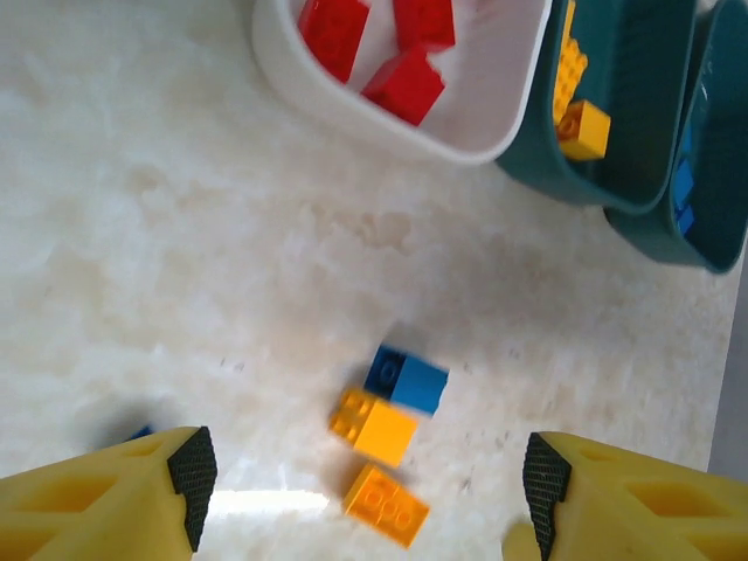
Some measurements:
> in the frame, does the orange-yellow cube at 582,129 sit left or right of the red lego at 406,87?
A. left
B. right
B. right
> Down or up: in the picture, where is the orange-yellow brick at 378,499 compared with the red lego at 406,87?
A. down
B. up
A. down
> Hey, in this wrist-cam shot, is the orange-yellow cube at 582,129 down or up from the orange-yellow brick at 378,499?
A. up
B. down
A. up
